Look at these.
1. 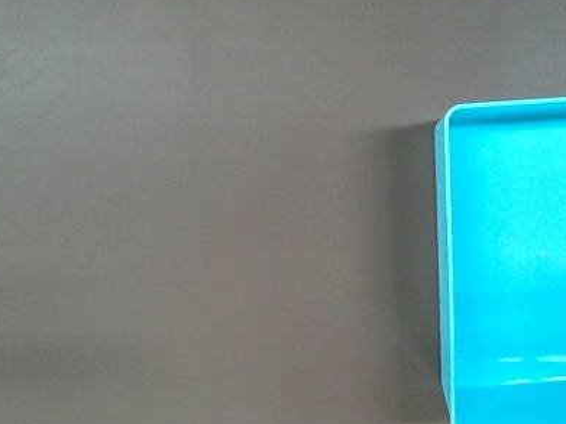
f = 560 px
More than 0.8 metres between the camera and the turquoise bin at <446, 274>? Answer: no
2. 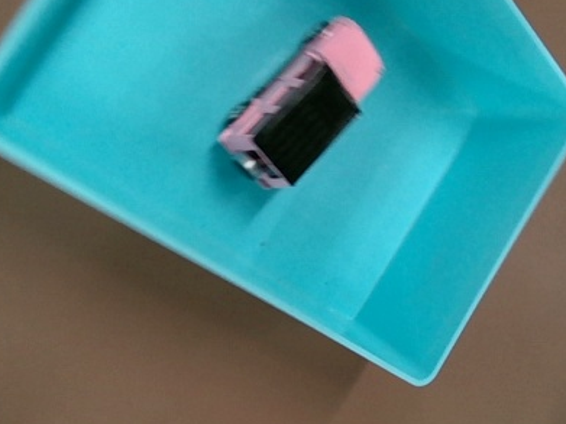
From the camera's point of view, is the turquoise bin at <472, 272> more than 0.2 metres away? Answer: yes
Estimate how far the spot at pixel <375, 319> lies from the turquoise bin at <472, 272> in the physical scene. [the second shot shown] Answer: 0.09 metres
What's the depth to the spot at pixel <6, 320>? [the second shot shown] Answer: 0.35 metres
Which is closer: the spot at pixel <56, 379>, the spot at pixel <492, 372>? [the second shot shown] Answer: the spot at pixel <56, 379>
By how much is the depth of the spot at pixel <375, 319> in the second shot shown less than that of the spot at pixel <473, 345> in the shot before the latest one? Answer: 0.15 metres
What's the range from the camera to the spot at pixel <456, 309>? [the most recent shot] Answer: 0.40 metres
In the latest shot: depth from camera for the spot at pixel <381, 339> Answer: 0.43 metres
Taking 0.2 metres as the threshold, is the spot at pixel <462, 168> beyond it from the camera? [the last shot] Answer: yes
